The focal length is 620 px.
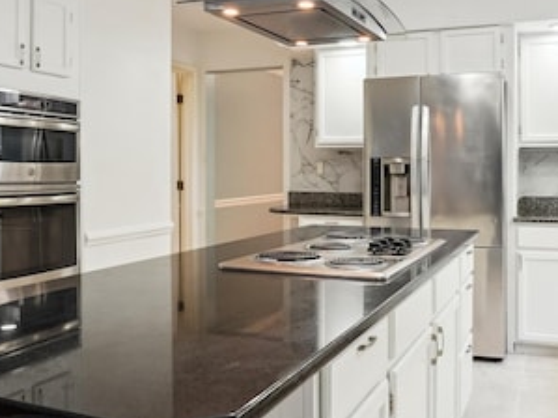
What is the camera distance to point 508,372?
12.2 feet

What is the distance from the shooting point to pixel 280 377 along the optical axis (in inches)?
38.5

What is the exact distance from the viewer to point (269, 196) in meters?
6.80

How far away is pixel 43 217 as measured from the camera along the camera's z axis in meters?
3.21

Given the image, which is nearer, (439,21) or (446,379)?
(446,379)

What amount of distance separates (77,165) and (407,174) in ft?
6.59

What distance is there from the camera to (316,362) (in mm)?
1075

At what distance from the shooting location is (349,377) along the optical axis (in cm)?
133

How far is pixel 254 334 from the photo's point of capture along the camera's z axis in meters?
1.24

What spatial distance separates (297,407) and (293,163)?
4.15 m

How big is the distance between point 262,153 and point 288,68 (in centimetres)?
188

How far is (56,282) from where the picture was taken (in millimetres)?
1826

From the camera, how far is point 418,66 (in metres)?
4.12

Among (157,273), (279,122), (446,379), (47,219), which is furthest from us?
(279,122)

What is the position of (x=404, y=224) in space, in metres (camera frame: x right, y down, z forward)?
(0.83, 0.10, 4.02)

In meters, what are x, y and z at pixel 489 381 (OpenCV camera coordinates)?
(1.23, 1.00, 3.57)

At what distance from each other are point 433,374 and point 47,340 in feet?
4.52

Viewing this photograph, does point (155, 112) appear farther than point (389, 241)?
Yes

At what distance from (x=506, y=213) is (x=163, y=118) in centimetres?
234

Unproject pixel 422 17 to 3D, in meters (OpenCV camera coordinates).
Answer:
(1.00, -1.33, 4.16)

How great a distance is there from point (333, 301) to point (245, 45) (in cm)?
417

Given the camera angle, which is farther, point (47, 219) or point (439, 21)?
point (439, 21)

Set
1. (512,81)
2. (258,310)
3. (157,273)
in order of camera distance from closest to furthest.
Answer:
(258,310) < (157,273) < (512,81)
